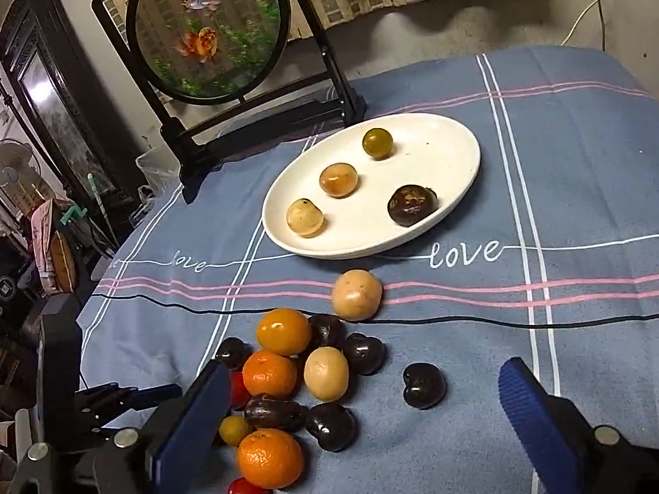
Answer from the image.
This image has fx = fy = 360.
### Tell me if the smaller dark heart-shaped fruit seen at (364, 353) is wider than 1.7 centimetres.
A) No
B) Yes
B) Yes

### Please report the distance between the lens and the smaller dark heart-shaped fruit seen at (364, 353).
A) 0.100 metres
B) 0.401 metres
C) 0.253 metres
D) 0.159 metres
C) 0.253 metres

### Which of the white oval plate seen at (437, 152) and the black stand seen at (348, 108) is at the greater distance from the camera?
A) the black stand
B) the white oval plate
A) the black stand

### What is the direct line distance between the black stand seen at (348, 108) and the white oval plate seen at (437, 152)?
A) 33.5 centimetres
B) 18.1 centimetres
B) 18.1 centimetres

